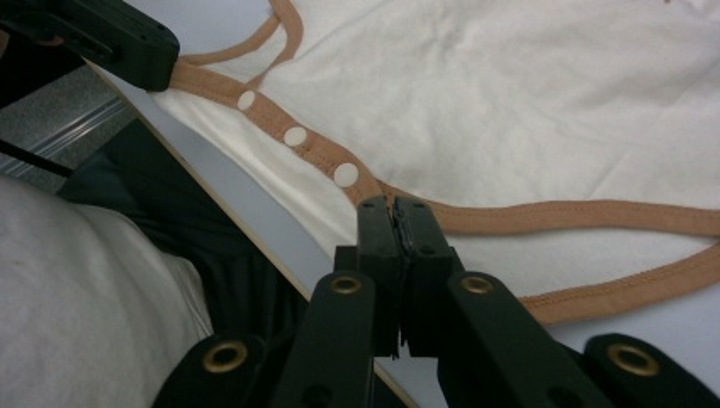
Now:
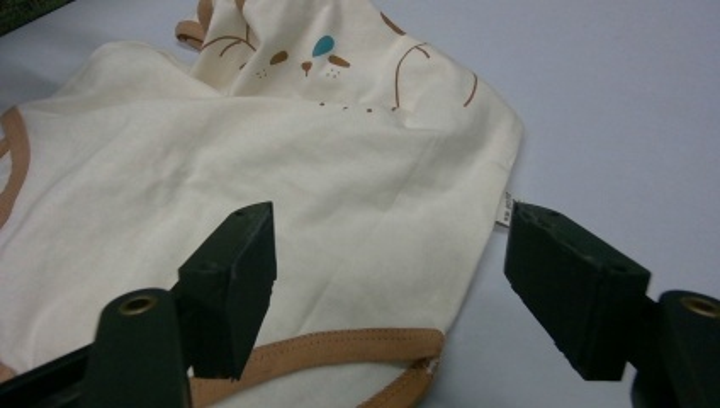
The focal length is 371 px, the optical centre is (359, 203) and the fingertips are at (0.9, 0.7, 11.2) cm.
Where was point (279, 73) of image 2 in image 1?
out of view
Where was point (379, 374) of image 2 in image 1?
[681, 244]
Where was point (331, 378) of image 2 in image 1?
[630, 239]
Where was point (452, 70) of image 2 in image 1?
out of view
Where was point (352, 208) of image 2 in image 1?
[630, 99]
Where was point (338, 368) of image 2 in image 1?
[636, 232]
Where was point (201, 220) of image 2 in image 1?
[470, 86]
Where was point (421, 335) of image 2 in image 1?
out of view
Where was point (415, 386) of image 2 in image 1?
out of view
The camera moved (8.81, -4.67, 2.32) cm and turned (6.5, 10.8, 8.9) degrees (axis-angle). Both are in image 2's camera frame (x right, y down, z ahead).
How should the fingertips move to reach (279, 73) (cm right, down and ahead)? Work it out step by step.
Same point in image 1: out of view, so can't triangulate
Estimated depth ≈ 22.4 cm
Right of the camera = (x - centre x) · depth / focal length = (279 - 359) · 22.4 / 371 = -4.8 cm
Down from the camera = (y - centre y) · depth / focal length = (73 - 203) · 22.4 / 371 = -7.8 cm
Offset = (right, down, depth) - fingertips = (-4.8, -7.8, 22.4) - (0.9, 0.7, 11.2) = (-5.7, -8.5, 11.2) cm
Between the fingers? no
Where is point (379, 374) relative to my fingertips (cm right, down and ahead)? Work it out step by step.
Same point in image 1: (681, 244)
Lens distortion: small
Corrected for the turn = (681, 244) rotated by (-6.5, -10.8, -8.9) degrees = (582, 239)
Disparity in x = 582 - 379 = 203 px
Pixels from centre = 582 - 359 = 223 px
Depth = (focal length · move right - pixels from centre · move ahead) / disparity = (371 · 8.81 - 223 · 2.32) / 203 = (3268.51 - 517.36) / 203 = 2751.15 / 203 = 13.6 cm
Right of the camera = (x - centre x) · depth / focal length = (379 - 359) · 13.6 / 371 = 0.7 cm
Down from the camera = (y - centre y) · depth / focal length = (374 - 203) · 13.6 / 371 = 6.3 cm
Offset = (right, down, depth) - fingertips = (0.7, 6.3, 13.6) - (0.9, 0.7, 11.2) = (-0.2, 5.6, 2.4) cm
Between the fingers? no
